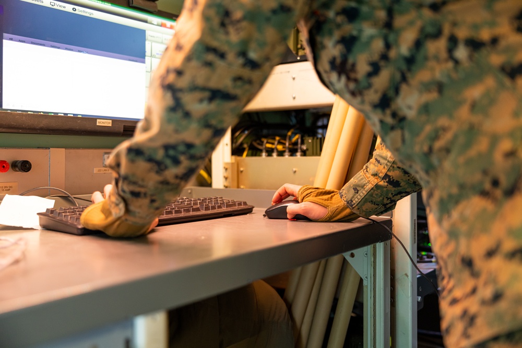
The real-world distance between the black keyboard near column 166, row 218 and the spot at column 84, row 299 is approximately 0.409 m.
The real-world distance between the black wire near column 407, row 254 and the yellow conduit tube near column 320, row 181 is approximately 0.261 m.
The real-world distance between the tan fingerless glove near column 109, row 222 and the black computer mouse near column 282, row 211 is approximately 0.378 m.
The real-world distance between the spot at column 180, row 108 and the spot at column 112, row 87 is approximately 0.703 m.
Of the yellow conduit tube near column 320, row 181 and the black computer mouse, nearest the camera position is the black computer mouse.
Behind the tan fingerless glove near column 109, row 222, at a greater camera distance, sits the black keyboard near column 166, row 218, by 0.161 m.
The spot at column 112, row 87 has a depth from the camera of 1.520 m.
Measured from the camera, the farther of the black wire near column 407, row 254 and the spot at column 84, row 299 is the black wire near column 407, row 254.
